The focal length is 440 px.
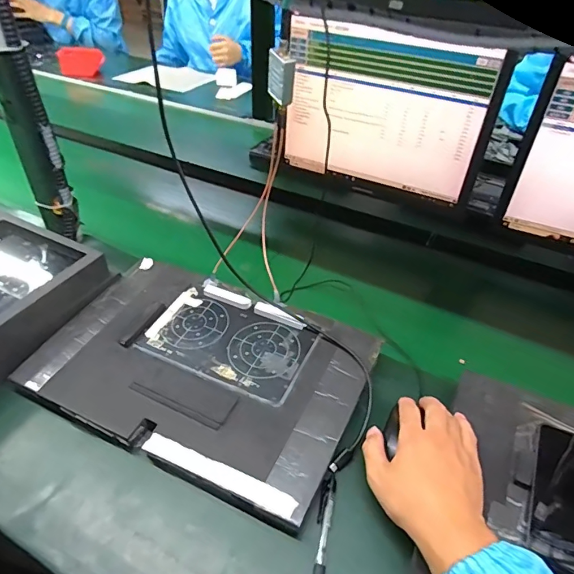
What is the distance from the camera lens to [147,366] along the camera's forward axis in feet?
1.748

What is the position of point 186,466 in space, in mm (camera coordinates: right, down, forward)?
(-103, 185, 454)

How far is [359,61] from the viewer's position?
71.5 cm

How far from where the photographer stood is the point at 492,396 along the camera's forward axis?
1.696ft

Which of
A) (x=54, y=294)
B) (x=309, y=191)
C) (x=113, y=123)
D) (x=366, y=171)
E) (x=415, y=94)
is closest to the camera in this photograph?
(x=54, y=294)

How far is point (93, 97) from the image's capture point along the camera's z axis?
158.4 centimetres

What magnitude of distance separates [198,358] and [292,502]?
8.16 inches

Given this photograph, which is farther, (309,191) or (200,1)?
(200,1)

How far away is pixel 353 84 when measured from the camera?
739mm

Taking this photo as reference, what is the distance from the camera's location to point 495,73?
0.629 m

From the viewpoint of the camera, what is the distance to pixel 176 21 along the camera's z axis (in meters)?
1.633

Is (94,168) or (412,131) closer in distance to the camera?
(412,131)

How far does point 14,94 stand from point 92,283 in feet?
0.897

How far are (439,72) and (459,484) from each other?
0.570 metres

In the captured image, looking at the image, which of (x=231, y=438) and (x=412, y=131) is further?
(x=412, y=131)

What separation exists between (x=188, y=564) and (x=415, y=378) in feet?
1.112

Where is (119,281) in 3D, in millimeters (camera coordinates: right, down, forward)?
(-247, -7, 654)

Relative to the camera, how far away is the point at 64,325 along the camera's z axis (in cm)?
59.6

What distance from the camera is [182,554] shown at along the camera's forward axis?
412 millimetres

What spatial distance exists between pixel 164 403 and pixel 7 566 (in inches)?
27.75

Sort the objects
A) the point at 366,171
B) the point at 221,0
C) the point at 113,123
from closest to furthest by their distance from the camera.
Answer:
the point at 366,171
the point at 221,0
the point at 113,123

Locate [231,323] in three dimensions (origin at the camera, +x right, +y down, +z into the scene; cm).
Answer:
(-7.4, 4.9, 59.3)

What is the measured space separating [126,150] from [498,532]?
3.467 ft
